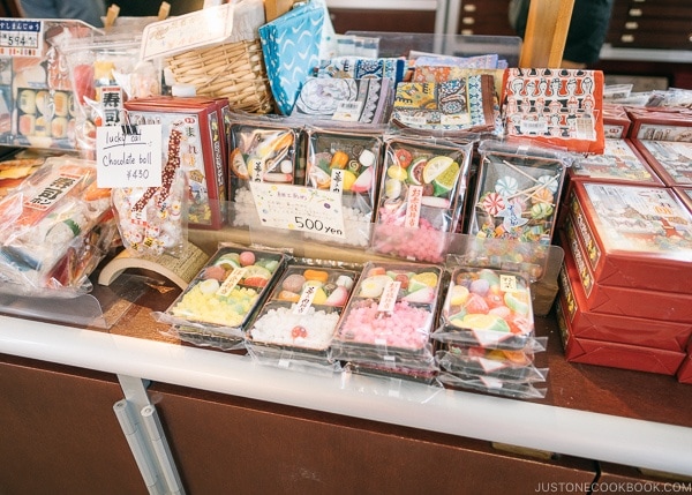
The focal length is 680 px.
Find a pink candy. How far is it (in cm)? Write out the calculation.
Location: (388, 325)
Endpoints: (340, 327), (429, 327)
Size in pixels = 429 − 340 = 89 px
Real size ≈ 10.0 cm
Distance = focal length × real size / size in pixels = 680 × 10.0 / 89 = 76.4 cm
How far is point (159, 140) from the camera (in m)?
0.876
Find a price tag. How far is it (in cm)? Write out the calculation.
Location: (299, 209)
Endpoints: (253, 196), (343, 219)
Size in pixels = √((343 − 253)² + (219 − 196)²) = 93 px
Real size ≈ 12.0 cm
Distance = focal length × real size / size in pixels = 680 × 12.0 / 93 = 87.7 cm
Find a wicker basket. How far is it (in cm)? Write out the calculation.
Location: (227, 74)
Endpoints: (171, 57), (270, 88)
Size in pixels = √((270 − 171)² + (88 − 57)²) = 104 px
Real size ≈ 14.1 cm
Distance = focal length × real size / size in pixels = 680 × 14.1 / 104 = 92.2 cm
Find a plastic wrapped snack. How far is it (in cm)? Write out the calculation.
Location: (420, 197)
Endpoints: (405, 259), (435, 141)
Size in pixels = √((435 − 405)² + (259 − 141)²) = 122 px
Real size ≈ 15.2 cm
Distance = focal length × real size / size in pixels = 680 × 15.2 / 122 = 84.7 cm
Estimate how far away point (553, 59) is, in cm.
90.3
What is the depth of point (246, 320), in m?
0.801
